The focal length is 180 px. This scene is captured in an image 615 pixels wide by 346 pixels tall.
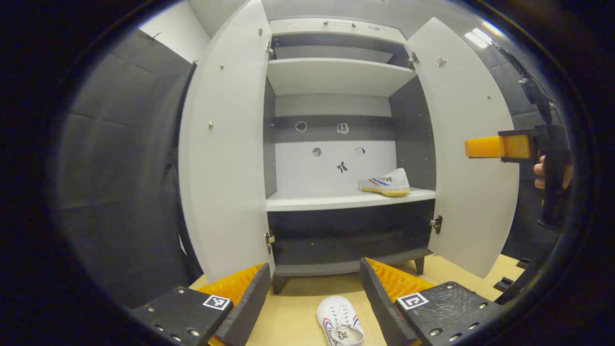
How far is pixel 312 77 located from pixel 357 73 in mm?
158

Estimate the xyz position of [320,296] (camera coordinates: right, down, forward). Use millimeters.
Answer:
(36, 396, 375)

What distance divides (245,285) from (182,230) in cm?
82.1

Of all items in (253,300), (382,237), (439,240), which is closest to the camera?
(253,300)

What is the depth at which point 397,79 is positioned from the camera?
1.485 feet

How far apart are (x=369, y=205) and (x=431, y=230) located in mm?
277

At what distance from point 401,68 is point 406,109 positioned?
0.629ft

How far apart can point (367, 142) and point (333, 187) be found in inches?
9.58

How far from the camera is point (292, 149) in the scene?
0.657m

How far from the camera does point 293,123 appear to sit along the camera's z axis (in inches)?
25.86

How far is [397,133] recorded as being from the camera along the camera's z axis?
618 mm

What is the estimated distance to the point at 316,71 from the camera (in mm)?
479

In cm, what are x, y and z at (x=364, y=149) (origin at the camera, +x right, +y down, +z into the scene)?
(22.0, -10.4, 64.2)

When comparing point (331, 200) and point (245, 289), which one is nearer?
point (245, 289)

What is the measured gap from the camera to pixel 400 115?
57.9 centimetres

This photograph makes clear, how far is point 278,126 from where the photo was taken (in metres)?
0.659

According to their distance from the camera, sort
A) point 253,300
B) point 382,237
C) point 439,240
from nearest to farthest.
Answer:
1. point 253,300
2. point 439,240
3. point 382,237

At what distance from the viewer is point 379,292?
0.077 m

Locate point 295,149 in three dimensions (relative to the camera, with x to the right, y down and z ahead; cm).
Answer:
(-4.8, -10.1, 65.7)

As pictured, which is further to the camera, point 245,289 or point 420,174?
point 420,174

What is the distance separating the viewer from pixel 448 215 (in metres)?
0.349

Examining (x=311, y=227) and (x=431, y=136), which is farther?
(x=311, y=227)

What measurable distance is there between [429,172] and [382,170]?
0.677 ft
